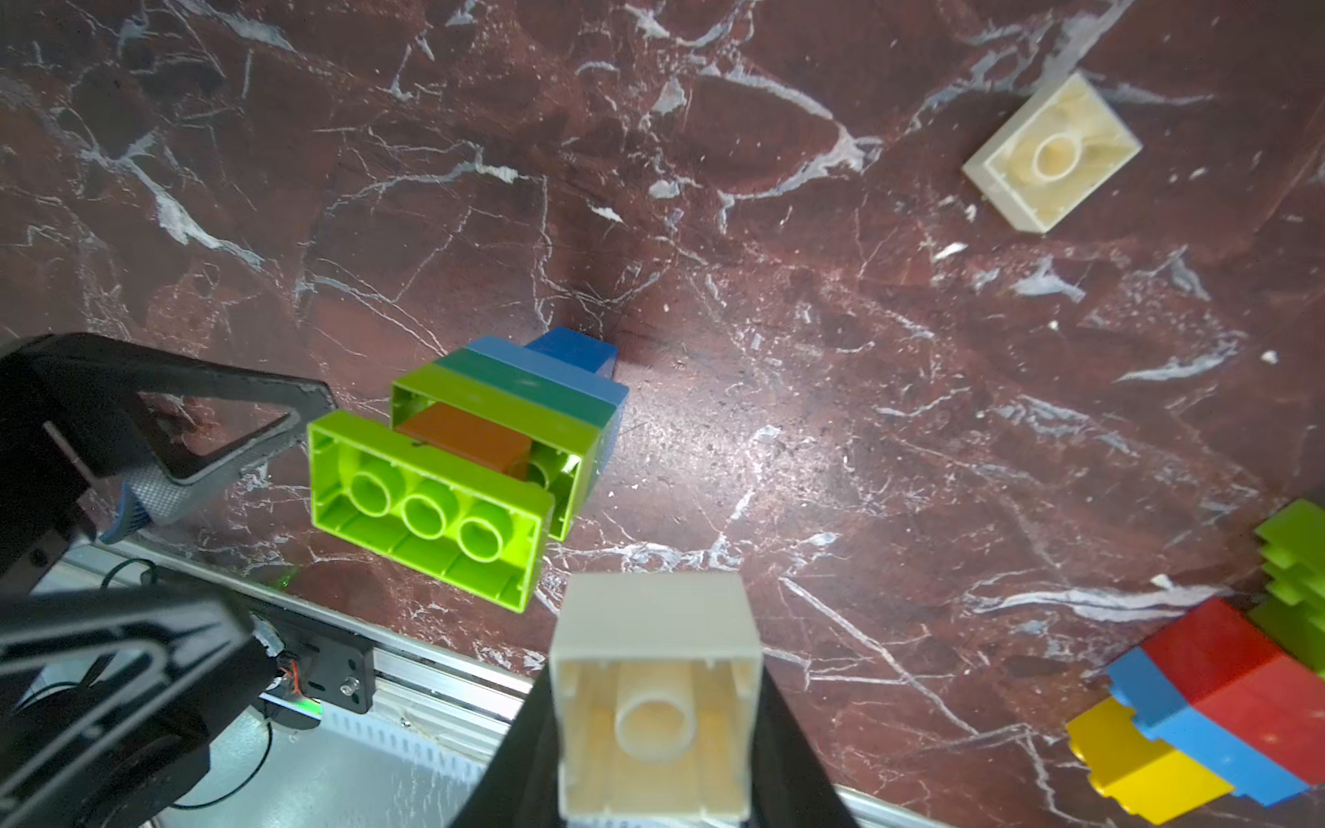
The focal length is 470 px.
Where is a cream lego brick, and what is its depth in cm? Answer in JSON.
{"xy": [1065, 142], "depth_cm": 15.0}
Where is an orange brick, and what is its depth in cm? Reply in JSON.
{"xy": [466, 435], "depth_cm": 13.3}
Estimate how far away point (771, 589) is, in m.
0.263
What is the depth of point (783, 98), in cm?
18.1
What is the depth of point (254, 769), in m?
0.412
